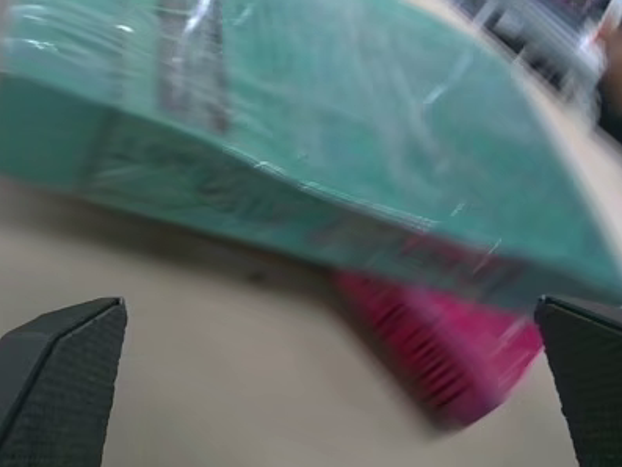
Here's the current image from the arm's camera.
<question>Depth to the spot at (x=256, y=104), please. Measure in cm.</question>
<answer>approximately 16.9 cm</answer>
<question>Find the distance between the spot at (x=353, y=381) and the camera. Measure in cm.</question>
<answer>approximately 19.0 cm</answer>
<question>Is the spot at (x=593, y=320) nearer than 7 cm to the camera or not? (Y/N)</question>
<answer>N</answer>
<question>How much distance separates the camera from the spot at (x=30, y=348) (cm)?</question>
<answer>approximately 6.9 cm</answer>
<question>What's the camera's distance to the spot at (x=101, y=179) (cm)?</question>
<answer>approximately 14.4 cm</answer>
<question>whether the spot at (x=77, y=390) is farther from the viewer than the spot at (x=389, y=96)
(Y/N)</question>
<answer>N</answer>
<question>Measure how far the spot at (x=30, y=348) and the spot at (x=77, y=390) are from each other. Measure in cm.</question>
<answer>approximately 1.0 cm</answer>
